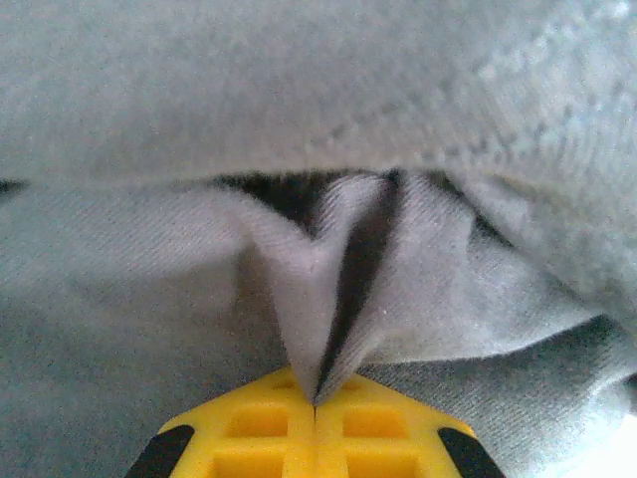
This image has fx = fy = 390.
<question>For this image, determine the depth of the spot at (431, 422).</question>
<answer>About 6.5 cm</answer>
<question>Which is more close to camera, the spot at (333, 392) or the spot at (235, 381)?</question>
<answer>The spot at (333, 392)</answer>
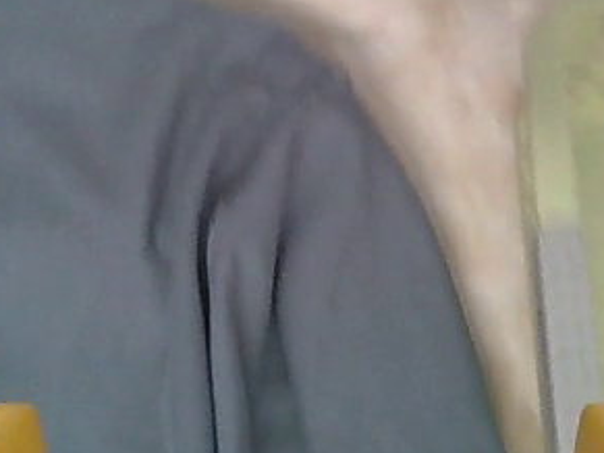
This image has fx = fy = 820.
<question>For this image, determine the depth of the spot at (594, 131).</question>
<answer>About 29.3 cm</answer>
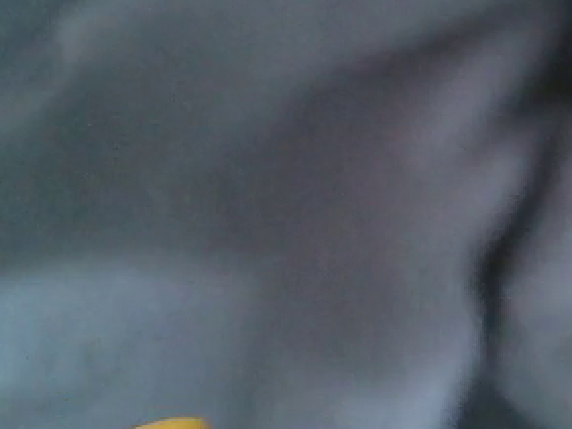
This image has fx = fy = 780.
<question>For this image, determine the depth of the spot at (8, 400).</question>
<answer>About 19.7 cm</answer>
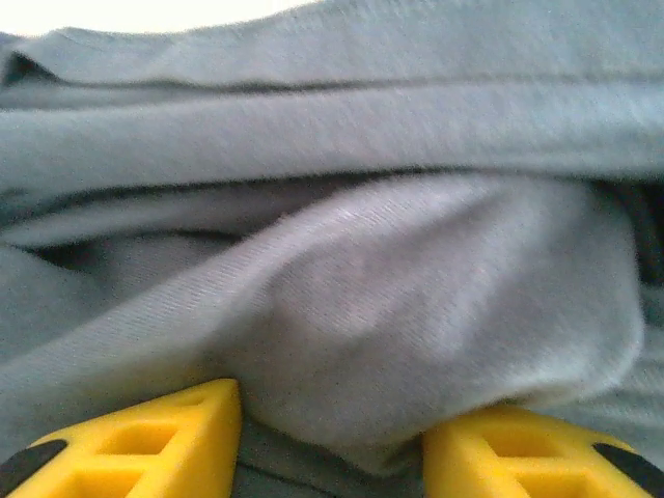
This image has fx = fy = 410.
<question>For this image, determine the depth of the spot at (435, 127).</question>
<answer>About 6.9 cm</answer>
